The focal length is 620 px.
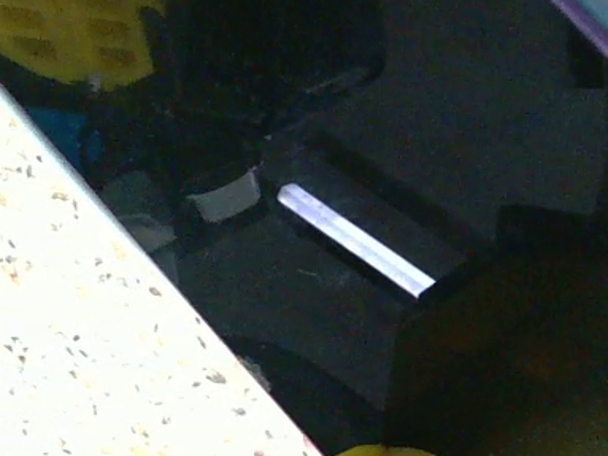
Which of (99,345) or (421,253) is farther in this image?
(99,345)

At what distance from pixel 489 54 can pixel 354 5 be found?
0.018 m

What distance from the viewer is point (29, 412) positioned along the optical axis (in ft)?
0.512

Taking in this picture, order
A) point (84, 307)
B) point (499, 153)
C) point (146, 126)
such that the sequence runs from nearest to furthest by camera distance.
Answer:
point (499, 153) → point (146, 126) → point (84, 307)

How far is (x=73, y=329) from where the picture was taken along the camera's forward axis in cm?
14.0

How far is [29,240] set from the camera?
139 mm

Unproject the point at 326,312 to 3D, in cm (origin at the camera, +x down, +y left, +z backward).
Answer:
(1.3, -0.4, -9.5)

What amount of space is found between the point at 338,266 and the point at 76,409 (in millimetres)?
87

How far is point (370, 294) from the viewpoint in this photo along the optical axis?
0.091 metres

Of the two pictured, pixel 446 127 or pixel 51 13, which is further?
pixel 51 13

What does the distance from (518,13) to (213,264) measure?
5.9 cm

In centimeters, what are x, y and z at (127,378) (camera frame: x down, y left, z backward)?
(3.2, 3.7, -13.7)

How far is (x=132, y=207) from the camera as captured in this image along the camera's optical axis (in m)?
0.108

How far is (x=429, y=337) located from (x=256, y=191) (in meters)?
0.034

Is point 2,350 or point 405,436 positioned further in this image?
point 2,350

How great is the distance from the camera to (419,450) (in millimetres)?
86

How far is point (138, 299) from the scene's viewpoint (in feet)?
0.424

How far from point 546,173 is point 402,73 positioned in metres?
0.022

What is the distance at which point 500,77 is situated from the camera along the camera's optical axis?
0.075 meters

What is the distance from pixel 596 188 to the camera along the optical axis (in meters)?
0.072

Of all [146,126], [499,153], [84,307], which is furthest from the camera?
[84,307]

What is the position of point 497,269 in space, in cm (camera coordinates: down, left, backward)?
(0.6, -2.6, -8.1)

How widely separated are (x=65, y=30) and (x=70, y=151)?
2.0cm
